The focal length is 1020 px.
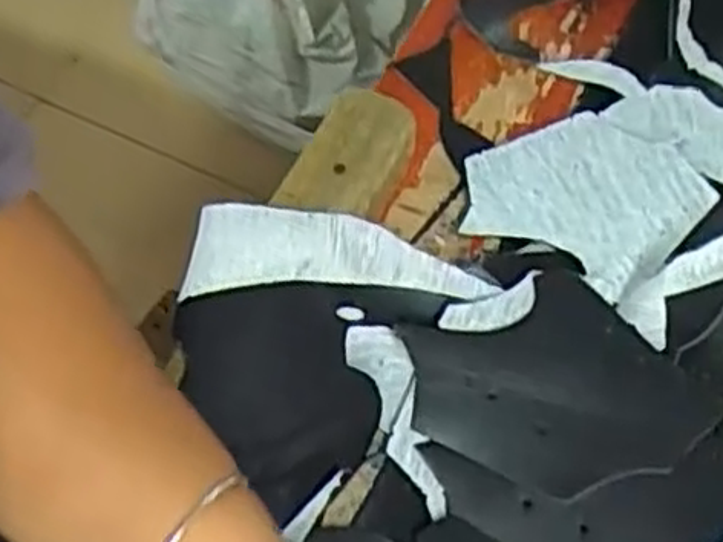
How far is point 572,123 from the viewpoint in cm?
53.5

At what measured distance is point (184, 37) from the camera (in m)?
1.514

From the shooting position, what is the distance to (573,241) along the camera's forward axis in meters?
0.518

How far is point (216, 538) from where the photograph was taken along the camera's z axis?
1.099 ft

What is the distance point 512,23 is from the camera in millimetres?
570

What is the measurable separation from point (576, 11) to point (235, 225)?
0.257 metres

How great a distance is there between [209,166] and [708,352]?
1.231m

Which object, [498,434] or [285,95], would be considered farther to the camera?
[285,95]

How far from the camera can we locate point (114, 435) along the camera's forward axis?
1.154 ft

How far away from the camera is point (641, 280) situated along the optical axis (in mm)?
506

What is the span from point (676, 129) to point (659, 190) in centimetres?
4.0

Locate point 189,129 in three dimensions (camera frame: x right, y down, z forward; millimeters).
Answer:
(-286, -235, 1701)

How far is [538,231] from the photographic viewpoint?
51.5cm

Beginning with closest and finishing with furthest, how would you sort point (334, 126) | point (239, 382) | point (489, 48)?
1. point (239, 382)
2. point (334, 126)
3. point (489, 48)

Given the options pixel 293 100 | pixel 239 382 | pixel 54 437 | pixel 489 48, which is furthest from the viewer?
pixel 293 100

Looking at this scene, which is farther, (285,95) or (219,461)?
(285,95)

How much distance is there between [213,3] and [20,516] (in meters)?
1.121

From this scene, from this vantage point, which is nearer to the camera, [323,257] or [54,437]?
[54,437]

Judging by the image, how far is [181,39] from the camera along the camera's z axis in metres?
1.518

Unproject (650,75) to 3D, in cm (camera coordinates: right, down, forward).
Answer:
(15.7, -10.6, 55.7)

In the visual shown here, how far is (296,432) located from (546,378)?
119mm

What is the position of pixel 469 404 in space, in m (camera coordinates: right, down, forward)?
(0.049, 0.060, 0.461)

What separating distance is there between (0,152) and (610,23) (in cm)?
34.9
